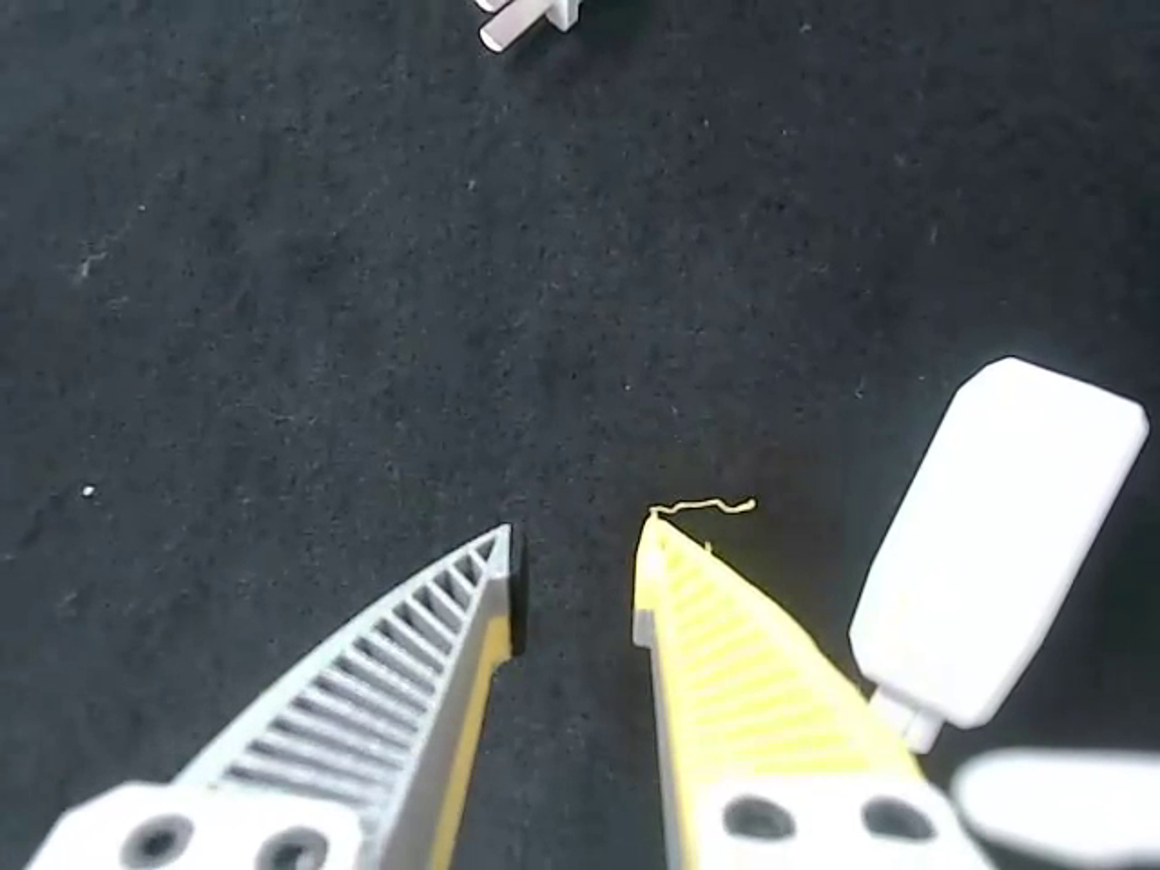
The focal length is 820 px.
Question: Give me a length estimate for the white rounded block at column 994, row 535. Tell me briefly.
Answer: It comes to about 2.0 inches.

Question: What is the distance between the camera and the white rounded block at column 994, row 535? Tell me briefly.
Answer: About 4.5 inches from the camera.

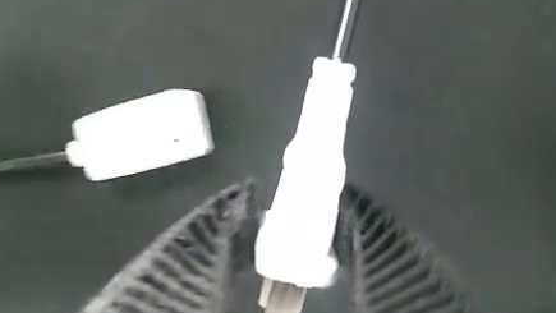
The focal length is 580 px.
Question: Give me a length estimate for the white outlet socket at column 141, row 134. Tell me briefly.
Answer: It comes to about 2.4 inches.

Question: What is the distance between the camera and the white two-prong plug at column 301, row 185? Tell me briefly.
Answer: About 4.6 inches from the camera.

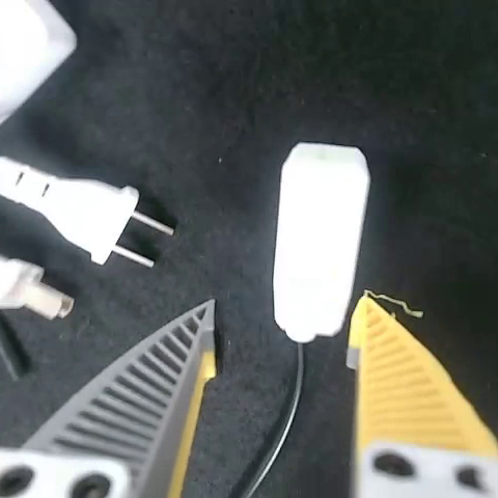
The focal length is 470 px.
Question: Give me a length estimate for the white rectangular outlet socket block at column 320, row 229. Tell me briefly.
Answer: It comes to about 2.2 inches.

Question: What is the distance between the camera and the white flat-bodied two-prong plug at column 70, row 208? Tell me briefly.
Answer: About 5.3 inches from the camera.

